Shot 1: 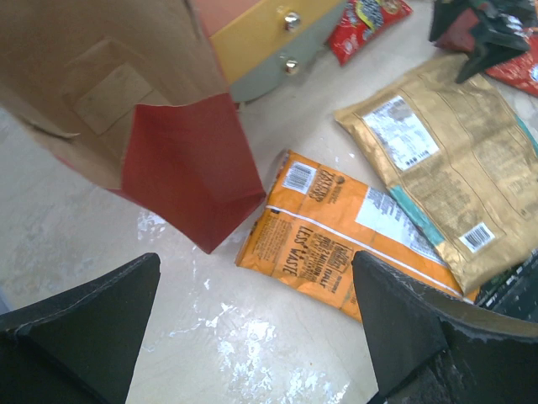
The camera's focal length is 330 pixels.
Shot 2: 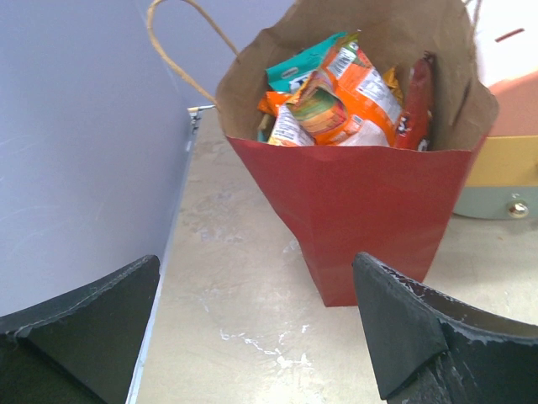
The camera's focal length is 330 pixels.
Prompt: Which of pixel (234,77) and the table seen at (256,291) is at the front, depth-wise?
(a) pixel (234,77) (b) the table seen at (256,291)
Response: (a)

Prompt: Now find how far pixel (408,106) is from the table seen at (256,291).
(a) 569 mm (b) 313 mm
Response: (b)

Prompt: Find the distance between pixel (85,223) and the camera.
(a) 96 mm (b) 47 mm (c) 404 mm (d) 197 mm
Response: (c)

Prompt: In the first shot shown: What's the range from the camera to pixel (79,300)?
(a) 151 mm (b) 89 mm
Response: (b)

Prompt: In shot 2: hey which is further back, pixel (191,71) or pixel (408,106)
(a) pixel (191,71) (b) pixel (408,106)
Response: (a)

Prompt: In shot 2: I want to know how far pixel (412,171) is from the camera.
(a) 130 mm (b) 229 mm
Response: (b)

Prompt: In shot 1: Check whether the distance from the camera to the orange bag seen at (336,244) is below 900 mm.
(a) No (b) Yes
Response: (b)

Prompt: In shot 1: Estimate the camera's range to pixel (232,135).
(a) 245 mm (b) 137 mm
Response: (a)

